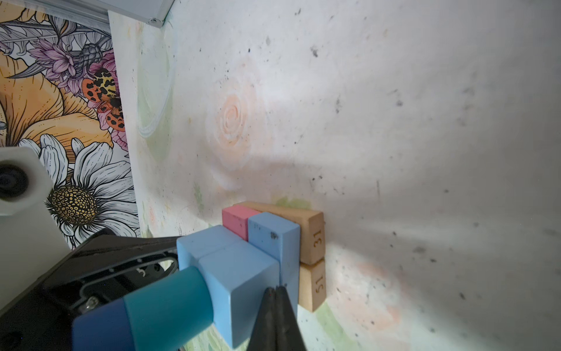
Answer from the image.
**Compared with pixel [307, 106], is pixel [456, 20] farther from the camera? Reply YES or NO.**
NO

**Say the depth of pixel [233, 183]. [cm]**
roughly 17.9 centimeters

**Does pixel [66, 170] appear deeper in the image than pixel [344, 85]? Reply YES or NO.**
YES

